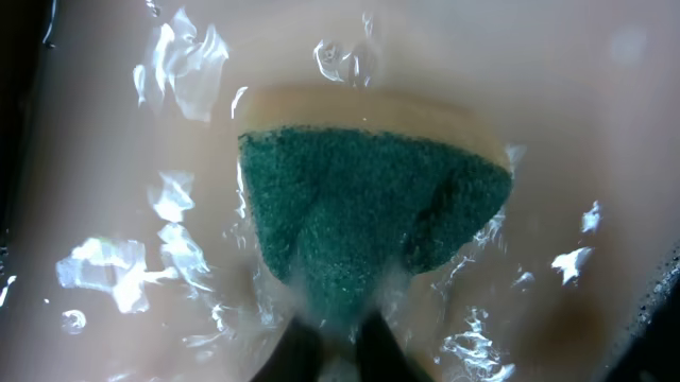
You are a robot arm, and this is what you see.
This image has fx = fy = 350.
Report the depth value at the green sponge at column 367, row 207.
3.4 in
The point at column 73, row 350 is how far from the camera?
4.0 in
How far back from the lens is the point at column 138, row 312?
3.9 in
